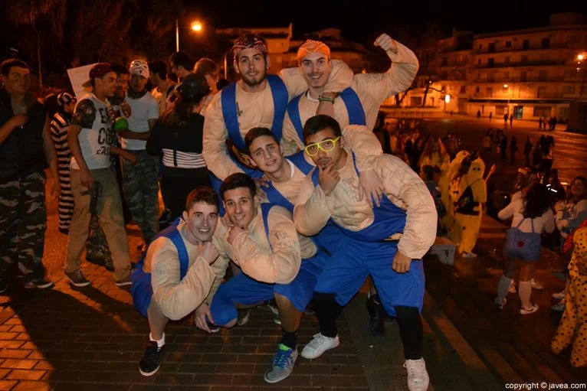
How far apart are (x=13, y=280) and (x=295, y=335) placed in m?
3.50

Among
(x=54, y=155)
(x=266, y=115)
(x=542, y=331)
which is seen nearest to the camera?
(x=266, y=115)

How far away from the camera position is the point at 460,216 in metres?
8.65

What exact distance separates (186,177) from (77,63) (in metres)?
21.4

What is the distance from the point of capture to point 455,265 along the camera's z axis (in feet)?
27.8

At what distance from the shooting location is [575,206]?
7.12m

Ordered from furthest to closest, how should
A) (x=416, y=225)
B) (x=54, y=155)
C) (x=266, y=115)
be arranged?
(x=54, y=155) → (x=266, y=115) → (x=416, y=225)

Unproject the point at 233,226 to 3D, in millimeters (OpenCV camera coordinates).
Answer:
(-461, 241, 3791)

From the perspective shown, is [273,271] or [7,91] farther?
[7,91]

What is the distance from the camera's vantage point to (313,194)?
3.78 metres

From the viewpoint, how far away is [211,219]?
380cm

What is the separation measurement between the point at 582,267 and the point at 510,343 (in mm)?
1259

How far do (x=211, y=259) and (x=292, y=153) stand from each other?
1458mm

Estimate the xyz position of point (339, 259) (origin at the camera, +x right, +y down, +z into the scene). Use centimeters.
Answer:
(38, 52, 401)

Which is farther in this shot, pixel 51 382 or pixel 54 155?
pixel 54 155

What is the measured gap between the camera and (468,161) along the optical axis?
901cm

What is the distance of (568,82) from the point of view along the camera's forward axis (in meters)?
64.5

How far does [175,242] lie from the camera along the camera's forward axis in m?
3.79

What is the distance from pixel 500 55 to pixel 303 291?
78.0m

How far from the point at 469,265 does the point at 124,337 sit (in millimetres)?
6188

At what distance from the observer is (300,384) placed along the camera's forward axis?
144 inches

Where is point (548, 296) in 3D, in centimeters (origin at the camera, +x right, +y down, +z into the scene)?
(374, 149, 727)

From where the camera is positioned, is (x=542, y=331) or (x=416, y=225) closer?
(x=416, y=225)
